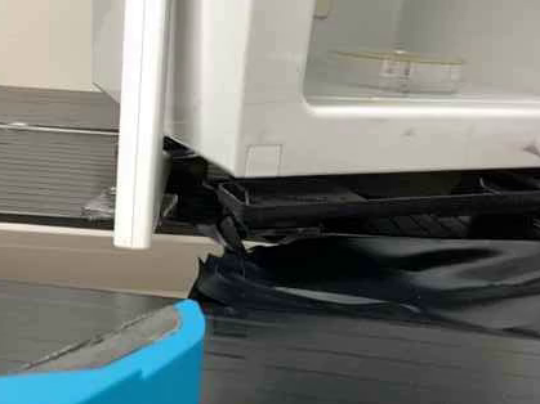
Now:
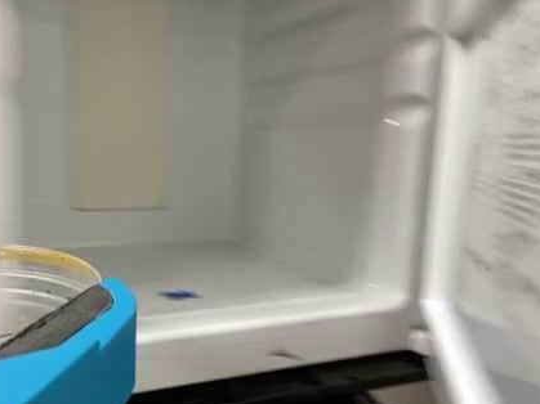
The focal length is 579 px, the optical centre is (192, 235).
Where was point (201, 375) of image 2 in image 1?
[455, 162]
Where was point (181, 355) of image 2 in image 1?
[442, 137]
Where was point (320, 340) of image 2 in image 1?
out of view
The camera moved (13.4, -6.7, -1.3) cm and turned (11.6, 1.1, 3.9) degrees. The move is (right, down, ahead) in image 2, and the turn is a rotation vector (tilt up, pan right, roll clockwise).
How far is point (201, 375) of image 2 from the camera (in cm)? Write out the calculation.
Match in image 1: (455, 162)
Lens distortion: small
Without the rotation = (455, 162) rotated by (-11.6, -1.1, -3.9) degrees = (438, 263)
Disparity in x = 438 - 201 = 237 px
Pixels from centre = 438 - 192 = 246 px
Depth = (focal length * move right - pixels from centre * move ahead) / disparity = (579 * 13.4 - 246 * (-1.3)) / 237 = (7758.6 - (-319.8)) / 237 = 8078.4 / 237 = 34.1 cm
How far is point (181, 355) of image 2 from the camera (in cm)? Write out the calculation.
Match in image 1: (442, 137)
Lens distortion: small
Without the rotation = (442, 137) rotated by (-11.6, -1.1, -3.9) degrees = (422, 239)
Disparity in x = 422 - 181 = 241 px
Pixels from centre = 422 - 192 = 230 px
Depth = (focal length * move right - pixels from centre * move ahead) / disparity = (579 * 13.4 - 230 * (-1.3)) / 241 = (7758.6 - (-299)) / 241 = 8057.6 / 241 = 33.4 cm
